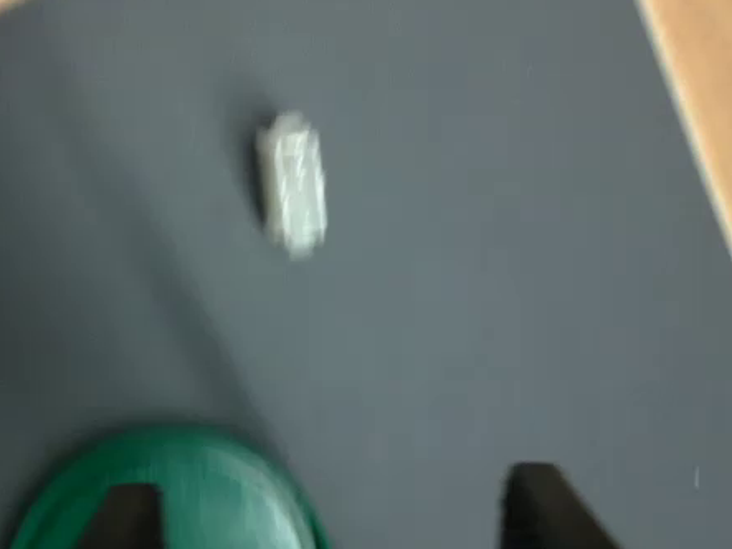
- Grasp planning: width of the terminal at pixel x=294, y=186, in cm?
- about 1.6cm
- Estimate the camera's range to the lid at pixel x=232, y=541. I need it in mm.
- about 269mm
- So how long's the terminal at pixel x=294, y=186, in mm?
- about 37mm
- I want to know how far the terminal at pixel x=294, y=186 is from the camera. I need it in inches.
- about 9.9in
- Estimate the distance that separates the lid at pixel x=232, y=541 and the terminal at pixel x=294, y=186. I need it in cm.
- about 9.7cm
